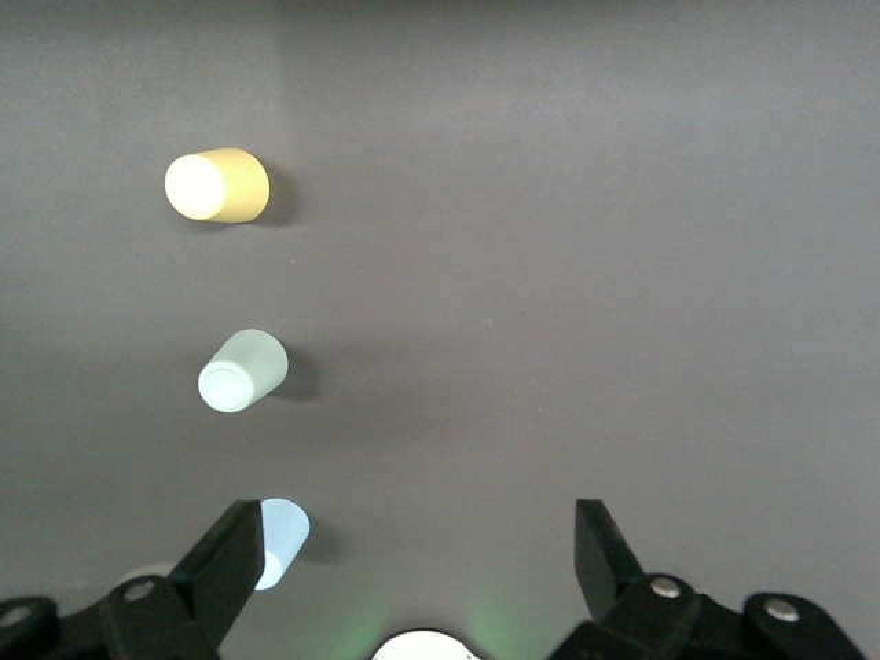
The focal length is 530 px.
1. What width must the gripper clear to close on the yellow cup at (222,184)? [centimetres]
6.6 cm
2. Please tell me how long the yellow cup at (222,184) is. [centimetres]
10.0 cm
